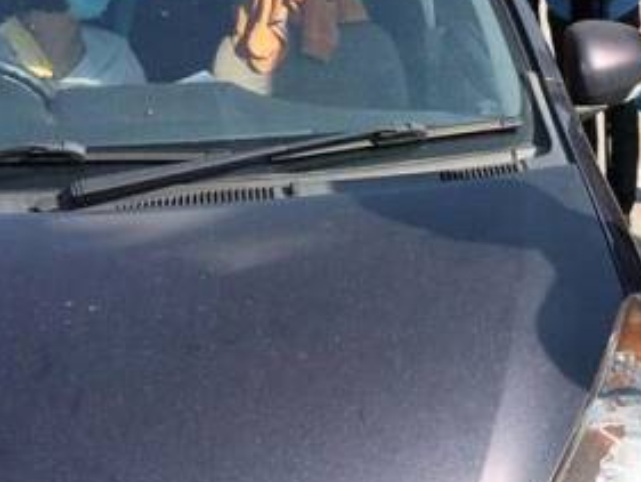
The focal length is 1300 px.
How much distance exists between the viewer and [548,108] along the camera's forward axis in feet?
7.69

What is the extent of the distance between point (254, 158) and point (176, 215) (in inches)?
7.8

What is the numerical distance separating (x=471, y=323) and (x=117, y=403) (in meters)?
0.49

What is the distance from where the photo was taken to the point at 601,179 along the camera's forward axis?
2265mm

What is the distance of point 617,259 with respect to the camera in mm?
2007

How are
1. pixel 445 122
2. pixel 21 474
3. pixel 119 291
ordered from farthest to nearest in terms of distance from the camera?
pixel 445 122 > pixel 119 291 > pixel 21 474

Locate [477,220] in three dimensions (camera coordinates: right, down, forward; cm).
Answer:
(25, -3, 205)

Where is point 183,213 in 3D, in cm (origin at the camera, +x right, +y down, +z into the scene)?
(-22, -4, 211)

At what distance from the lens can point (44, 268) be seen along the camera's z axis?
197cm

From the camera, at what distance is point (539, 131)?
2.30 m

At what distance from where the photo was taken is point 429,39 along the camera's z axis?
8.27 ft

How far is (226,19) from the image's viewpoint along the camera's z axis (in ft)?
8.39

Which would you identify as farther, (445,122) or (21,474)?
(445,122)

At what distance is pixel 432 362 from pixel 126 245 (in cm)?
54

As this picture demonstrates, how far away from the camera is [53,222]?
209 centimetres

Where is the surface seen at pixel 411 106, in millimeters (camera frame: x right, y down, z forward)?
(170, -251, 2414)

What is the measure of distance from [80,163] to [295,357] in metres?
0.69

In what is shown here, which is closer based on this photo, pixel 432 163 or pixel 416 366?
pixel 416 366

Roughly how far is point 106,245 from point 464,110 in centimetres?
74

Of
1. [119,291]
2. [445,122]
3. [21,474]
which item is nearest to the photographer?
[21,474]

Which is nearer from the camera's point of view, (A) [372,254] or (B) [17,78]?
(A) [372,254]

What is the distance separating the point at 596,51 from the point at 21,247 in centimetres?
117

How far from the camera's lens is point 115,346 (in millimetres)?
1802
